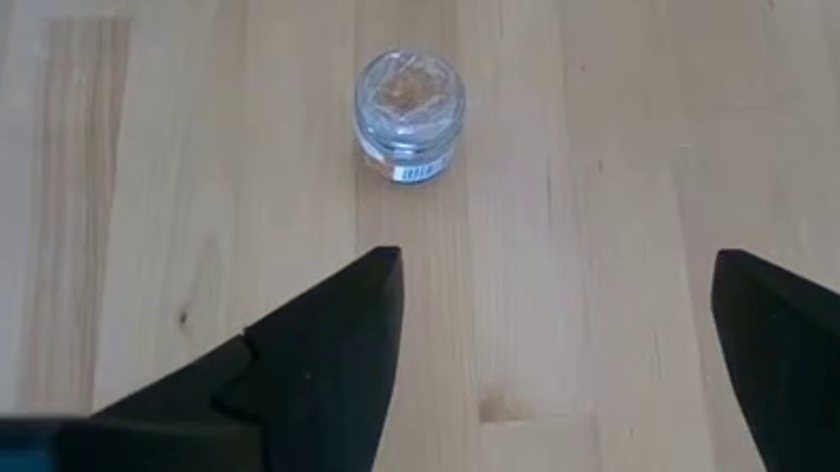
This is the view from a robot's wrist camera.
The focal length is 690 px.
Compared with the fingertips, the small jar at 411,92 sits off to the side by 0.042 meters left.
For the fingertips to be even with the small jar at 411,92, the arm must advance 0.142 meters.
